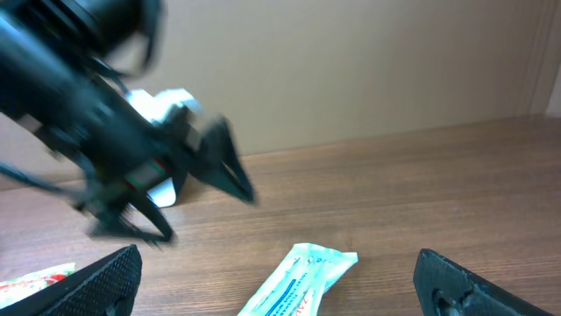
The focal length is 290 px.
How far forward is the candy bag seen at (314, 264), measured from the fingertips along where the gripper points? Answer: 0.146 m
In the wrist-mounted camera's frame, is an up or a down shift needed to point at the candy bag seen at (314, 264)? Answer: down
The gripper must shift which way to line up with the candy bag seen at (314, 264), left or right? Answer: right
